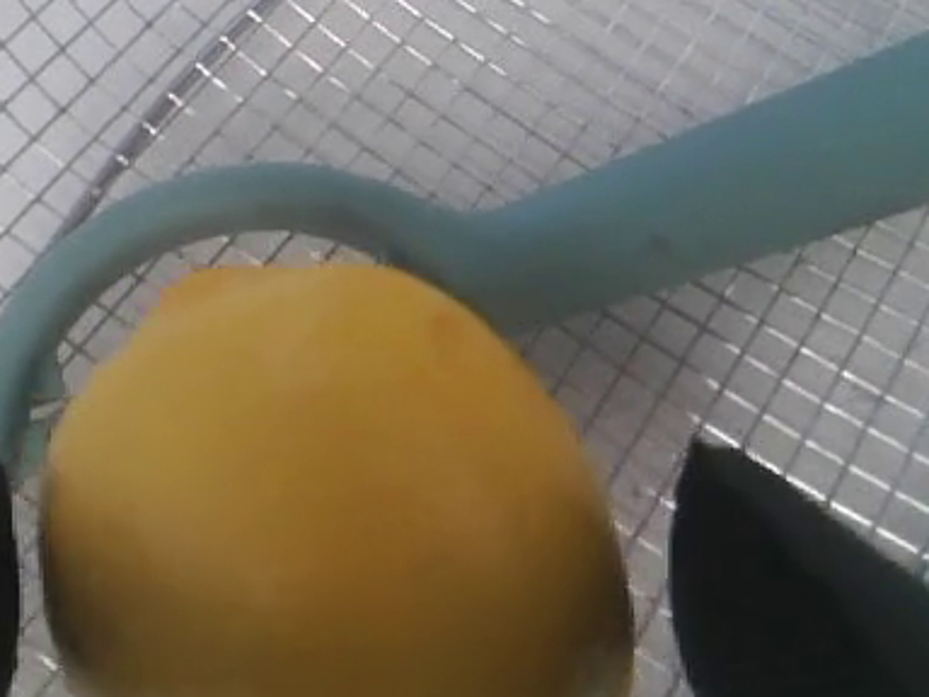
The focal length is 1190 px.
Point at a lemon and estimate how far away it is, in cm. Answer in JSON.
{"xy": [337, 582], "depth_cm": 9.2}
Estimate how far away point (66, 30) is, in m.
0.177
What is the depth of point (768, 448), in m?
0.166
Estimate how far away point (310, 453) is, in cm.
9.6
